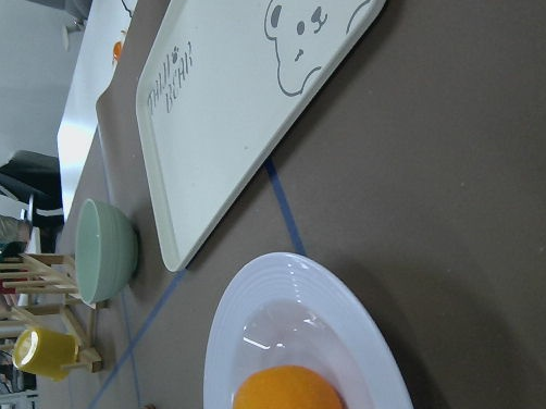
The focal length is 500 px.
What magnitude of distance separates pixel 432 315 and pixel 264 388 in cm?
10.5

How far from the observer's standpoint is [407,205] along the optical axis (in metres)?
0.267

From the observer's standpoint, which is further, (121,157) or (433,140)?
(121,157)

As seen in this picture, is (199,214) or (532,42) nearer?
(532,42)

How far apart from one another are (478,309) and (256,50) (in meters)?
0.273

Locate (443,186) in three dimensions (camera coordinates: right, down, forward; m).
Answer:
(0.085, -0.009, 0.249)

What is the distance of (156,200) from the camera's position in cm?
56.7

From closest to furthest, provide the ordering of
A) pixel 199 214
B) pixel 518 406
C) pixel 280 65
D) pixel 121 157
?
pixel 518 406 → pixel 280 65 → pixel 199 214 → pixel 121 157

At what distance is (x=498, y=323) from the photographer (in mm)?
219

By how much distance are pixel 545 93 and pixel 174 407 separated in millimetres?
460

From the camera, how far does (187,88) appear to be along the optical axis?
529 mm

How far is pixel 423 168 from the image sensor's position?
25.9 centimetres

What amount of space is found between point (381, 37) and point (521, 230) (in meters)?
0.139

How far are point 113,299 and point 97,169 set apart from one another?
0.241 meters

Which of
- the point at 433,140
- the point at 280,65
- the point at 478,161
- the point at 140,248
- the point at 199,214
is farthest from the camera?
the point at 140,248

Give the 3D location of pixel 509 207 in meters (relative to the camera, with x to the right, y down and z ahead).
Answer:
(0.103, 0.001, 0.218)

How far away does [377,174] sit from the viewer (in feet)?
0.942

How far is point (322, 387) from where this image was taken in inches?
11.28

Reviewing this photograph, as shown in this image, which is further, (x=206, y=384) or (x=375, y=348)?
(x=206, y=384)

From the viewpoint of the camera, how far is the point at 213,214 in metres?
0.434

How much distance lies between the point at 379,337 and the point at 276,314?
4.13 inches

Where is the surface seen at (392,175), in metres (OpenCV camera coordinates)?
(0.066, -0.016, 0.278)

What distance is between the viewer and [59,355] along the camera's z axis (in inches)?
30.15
